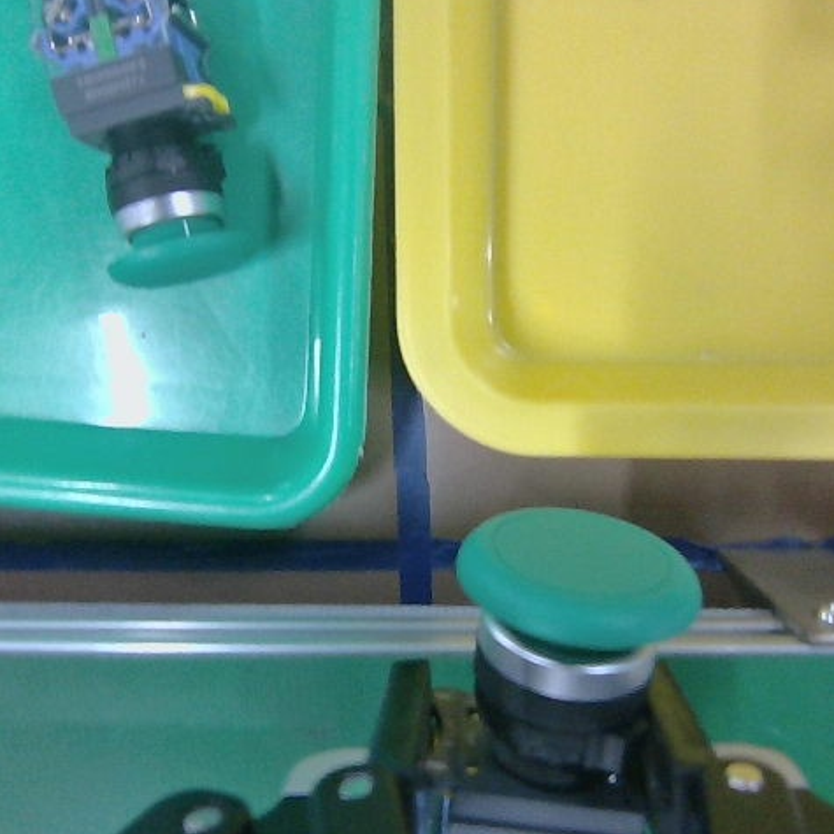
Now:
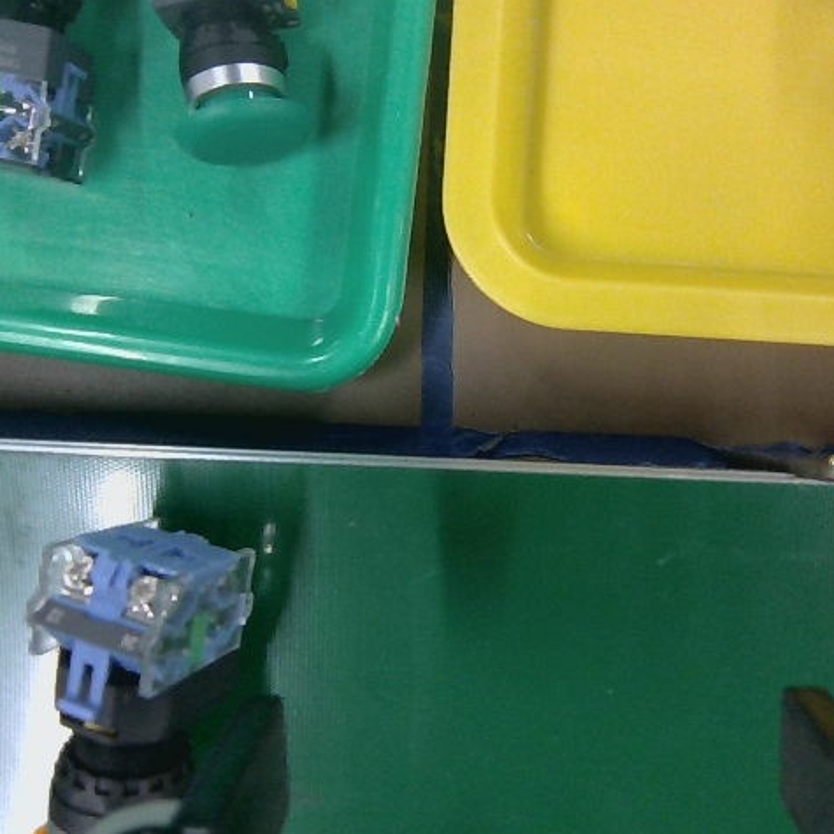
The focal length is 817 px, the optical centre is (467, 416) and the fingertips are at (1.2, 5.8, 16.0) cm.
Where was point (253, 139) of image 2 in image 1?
[197, 266]
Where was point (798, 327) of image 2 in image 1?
[792, 443]
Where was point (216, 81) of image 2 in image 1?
[148, 216]
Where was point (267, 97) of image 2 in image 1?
[204, 230]
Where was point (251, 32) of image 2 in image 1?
[180, 156]
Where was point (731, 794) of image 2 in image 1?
out of view
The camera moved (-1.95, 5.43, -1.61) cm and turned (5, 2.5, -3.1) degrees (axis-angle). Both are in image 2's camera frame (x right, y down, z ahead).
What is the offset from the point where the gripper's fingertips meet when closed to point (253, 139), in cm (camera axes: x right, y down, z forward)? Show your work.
In image 1: (197, 266)
Lens distortion: small
Corrected for the turn = (197, 266) rotated by (-5, -2.5, 3.1) degrees = (167, 322)
Parallax in y = 322 − 139 = 183 px
Pixels from centre = 322 − 416 = -94 px
Depth = (focal length × move down − pixels from centre × move ahead) / parallax = (817 × 5.43 − (-94) × (-1.61)) / 183 = (4436.31 − 151.34) / 183 = 4284.97 / 183 = 23.4 cm
Right of the camera = (x − centre x) × depth / focal length = (253 − 467) × 23.4 / 817 = -6.1 cm
Down from the camera = (y − centre y) × depth / focal length = (139 − 416) × 23.4 / 817 = -7.9 cm
From the fingertips = (right, down, depth) − fingertips = (-6.1, -7.9, 23.4) − (1.2, 5.8, 16.0) = (-7.3, -13.7, 7.4) cm
Between the fingers? no
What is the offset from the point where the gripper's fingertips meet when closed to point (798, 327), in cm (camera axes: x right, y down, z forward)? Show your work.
In image 1: (792, 443)
Lens distortion: small
Corrected for the turn = (792, 443) rotated by (-5, -2.5, 3.1) degrees = (750, 530)
Parallax in y = 530 − 327 = 203 px
Pixels from centre = 530 − 416 = 114 px
Depth = (focal length × move down − pixels from centre × move ahead) / parallax = (817 × 5.43 − 114 × (-1.61)) / 203 = (4436.31 − (-183.54)) / 203 = 4619.85 / 203 = 22.8 cm
Right of the camera = (x − centre x) × depth / focal length = (798 − 467) × 22.8 / 817 = 9.2 cm
Down from the camera = (y − centre y) × depth / focal length = (327 − 416) × 22.8 / 817 = -2.5 cm
From the fingertips = (right, down, depth) − fingertips = (9.2, -2.5, 22.8) − (1.2, 5.8, 16.0) = (8.0, -8.3, 6.8) cm
Between the fingers? no
